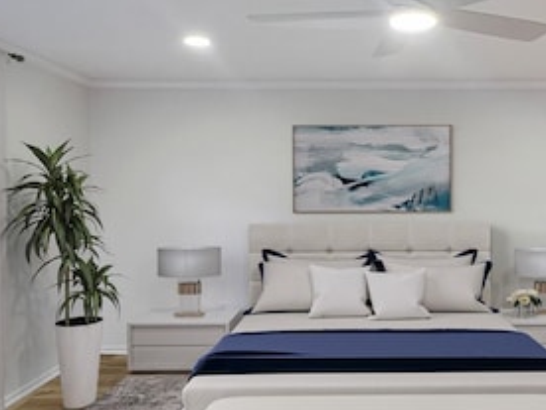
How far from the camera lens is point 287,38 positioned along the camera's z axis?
12.8 feet

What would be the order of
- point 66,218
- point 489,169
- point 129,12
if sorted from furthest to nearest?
point 489,169 > point 66,218 > point 129,12

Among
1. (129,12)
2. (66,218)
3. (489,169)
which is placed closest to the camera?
(129,12)

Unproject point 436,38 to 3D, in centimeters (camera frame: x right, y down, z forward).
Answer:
(102, -104, 376)

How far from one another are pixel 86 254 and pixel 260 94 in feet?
6.62

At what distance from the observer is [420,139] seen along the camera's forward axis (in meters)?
5.25

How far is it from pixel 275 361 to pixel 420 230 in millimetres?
2299

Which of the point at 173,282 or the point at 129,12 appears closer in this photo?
the point at 129,12

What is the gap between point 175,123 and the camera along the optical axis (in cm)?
554

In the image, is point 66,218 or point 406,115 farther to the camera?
point 406,115

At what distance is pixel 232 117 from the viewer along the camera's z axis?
5475mm

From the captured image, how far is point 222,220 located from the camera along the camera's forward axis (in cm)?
552

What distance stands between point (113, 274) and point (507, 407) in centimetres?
380

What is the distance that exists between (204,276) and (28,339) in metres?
1.29

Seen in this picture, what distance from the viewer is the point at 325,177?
5356 millimetres

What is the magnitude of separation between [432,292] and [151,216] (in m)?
2.51

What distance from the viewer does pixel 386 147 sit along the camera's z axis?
5.28m

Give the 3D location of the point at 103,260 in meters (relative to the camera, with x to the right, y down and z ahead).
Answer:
(-1.41, 0.47, 5.63)

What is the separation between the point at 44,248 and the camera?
14.5 ft

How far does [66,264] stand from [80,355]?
0.60 meters

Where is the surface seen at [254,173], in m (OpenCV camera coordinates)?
(-0.13, -0.28, 5.47)

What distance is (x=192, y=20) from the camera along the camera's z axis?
141 inches

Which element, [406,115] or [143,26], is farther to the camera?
[406,115]
